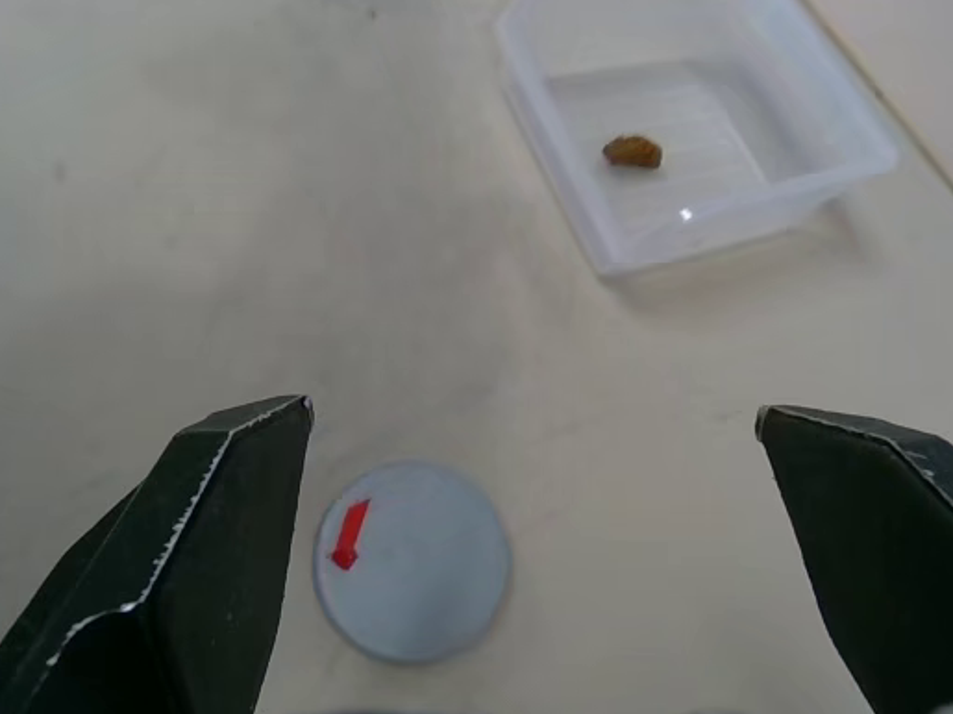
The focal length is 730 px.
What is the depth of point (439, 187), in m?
0.239
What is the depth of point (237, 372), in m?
0.194
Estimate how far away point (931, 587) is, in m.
0.069
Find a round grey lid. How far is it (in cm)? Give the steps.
Position in the image: (409, 550)
Opposite edges: (411, 463), (411, 661)
Span in pixels = 661 - 463 = 198 px
Real span: about 4.9 cm
Distance from the camera = focal length * real span / span in pixels = 730 * 4.9 / 198 = 18.1 cm
